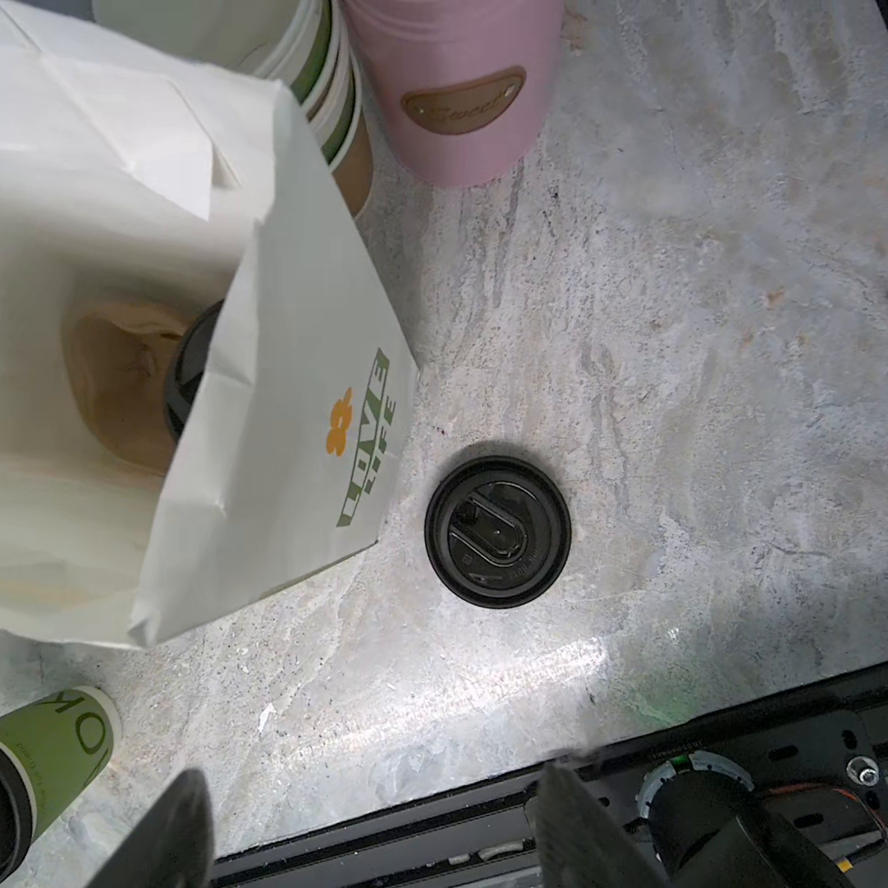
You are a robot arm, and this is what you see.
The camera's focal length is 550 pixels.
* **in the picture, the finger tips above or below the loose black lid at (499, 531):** below
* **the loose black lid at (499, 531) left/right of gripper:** right
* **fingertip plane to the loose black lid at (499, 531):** 22 centimetres
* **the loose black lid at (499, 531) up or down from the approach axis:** down
